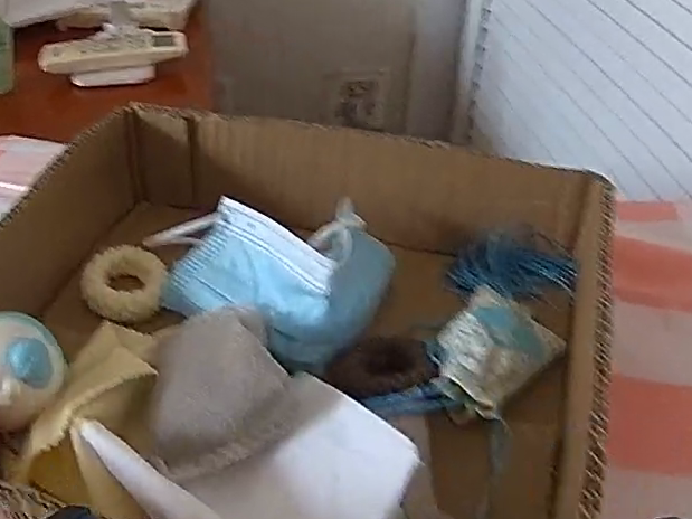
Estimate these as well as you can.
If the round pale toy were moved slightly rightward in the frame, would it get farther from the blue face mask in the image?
no
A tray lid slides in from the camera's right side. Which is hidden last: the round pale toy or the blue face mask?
the round pale toy
